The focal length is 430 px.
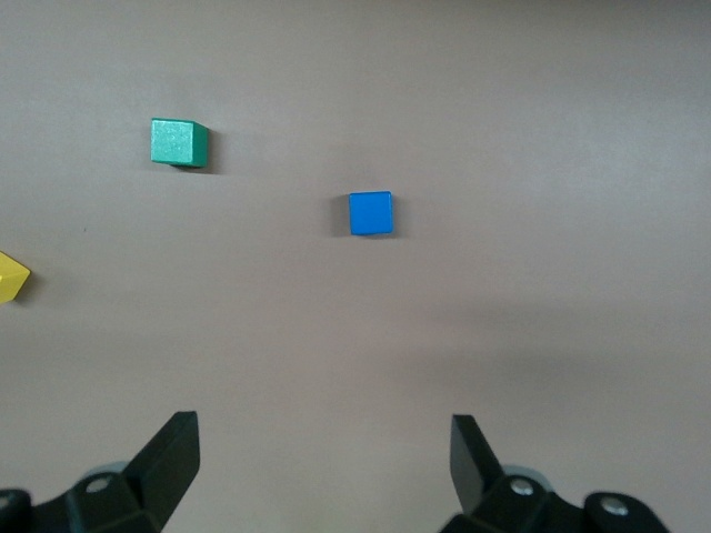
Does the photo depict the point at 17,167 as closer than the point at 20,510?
No

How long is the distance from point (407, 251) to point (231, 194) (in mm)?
238

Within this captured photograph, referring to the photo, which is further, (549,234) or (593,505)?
(549,234)

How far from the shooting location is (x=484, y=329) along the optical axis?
0.59 meters

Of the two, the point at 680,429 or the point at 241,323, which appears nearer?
the point at 241,323

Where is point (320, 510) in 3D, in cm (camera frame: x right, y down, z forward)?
(-5.5, 35.4, 62.4)

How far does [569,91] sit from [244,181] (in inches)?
16.86

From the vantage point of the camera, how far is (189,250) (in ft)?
1.83

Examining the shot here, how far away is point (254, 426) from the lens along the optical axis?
0.60 m

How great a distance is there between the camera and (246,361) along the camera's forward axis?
0.58 meters

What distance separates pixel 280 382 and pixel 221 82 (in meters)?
0.40

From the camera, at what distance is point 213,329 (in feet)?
1.89

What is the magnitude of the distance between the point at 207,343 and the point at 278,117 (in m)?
0.31

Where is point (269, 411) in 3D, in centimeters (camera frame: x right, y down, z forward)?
(-12.4, 19.9, 59.7)

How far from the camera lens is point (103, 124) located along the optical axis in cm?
53.0

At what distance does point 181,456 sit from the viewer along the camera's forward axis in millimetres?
134

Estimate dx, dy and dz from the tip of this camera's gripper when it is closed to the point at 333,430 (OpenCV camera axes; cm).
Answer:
(-2.4, 16.8, 44.0)

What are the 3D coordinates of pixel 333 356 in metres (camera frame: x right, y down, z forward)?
(-0.034, 0.121, 0.587)

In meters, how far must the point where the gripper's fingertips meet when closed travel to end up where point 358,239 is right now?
0.41

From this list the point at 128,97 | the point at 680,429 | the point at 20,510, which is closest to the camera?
the point at 20,510

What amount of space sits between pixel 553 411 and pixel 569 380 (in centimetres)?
5.0

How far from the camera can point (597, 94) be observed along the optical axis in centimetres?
54.4

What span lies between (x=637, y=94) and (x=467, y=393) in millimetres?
451

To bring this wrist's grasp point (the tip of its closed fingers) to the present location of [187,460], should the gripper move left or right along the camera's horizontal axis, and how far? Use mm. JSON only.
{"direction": "left", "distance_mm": 46}

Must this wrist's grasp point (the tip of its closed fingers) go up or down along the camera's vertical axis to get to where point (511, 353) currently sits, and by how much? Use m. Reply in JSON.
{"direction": "down", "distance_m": 0.059}

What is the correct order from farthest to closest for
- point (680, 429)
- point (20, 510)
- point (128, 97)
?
point (680, 429) → point (128, 97) → point (20, 510)

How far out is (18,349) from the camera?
1.876 feet
